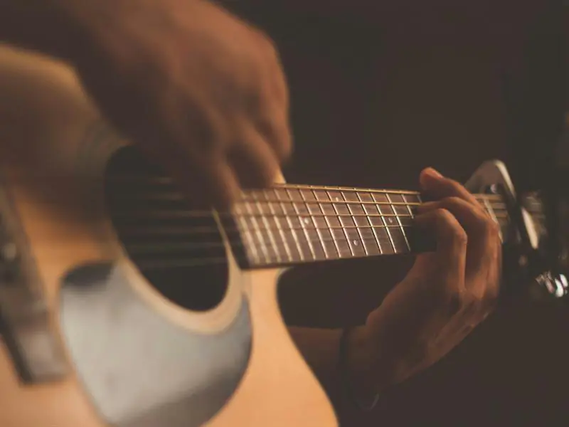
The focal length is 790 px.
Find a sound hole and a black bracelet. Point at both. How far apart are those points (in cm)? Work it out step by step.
Sound hole: at (166, 233), depth ≈ 49.2 cm
Black bracelet: at (347, 376), depth ≈ 66.1 cm
Gap in the image plane ≈ 17.7 cm
Depth gap = 66.1 - 49.2 = 16.9 cm
Distance = √(gap in the image plane² + depth gap²) = √(17.7² + 16.9²) = 24.5 cm
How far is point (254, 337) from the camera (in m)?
0.538
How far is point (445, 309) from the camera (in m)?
0.676
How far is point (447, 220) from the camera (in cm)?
64.8
